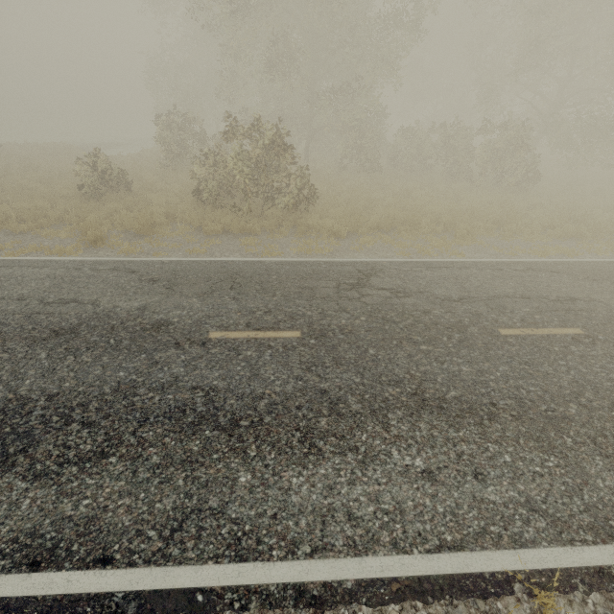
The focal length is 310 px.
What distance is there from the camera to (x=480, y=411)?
185 inches

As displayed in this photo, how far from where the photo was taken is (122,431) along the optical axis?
4.28m

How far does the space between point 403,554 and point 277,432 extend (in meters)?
1.99

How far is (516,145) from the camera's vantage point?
15992 mm

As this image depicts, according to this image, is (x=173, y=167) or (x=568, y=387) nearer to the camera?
(x=568, y=387)

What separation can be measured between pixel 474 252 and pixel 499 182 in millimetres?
11407

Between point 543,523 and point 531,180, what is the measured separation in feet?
61.4

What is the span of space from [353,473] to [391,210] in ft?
33.6

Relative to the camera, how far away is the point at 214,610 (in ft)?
9.72

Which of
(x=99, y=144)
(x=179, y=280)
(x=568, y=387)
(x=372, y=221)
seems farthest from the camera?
(x=99, y=144)

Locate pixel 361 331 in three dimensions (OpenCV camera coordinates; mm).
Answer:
(1090, 492, 6172)

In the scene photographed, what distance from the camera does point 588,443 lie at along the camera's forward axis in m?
4.33

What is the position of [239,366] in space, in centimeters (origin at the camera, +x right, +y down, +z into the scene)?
(-117, 104, 530)

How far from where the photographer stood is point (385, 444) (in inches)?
167

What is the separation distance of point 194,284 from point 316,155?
759 inches

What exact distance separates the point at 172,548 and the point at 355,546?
6.41ft

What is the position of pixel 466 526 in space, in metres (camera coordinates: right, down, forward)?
(1.82, 2.50, 3.49)

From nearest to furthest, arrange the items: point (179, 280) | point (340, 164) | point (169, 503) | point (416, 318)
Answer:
point (169, 503)
point (416, 318)
point (179, 280)
point (340, 164)

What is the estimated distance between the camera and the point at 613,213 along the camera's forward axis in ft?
44.5

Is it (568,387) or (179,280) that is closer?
(568,387)

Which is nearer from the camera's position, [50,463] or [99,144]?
[50,463]

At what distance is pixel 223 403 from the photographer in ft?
15.4
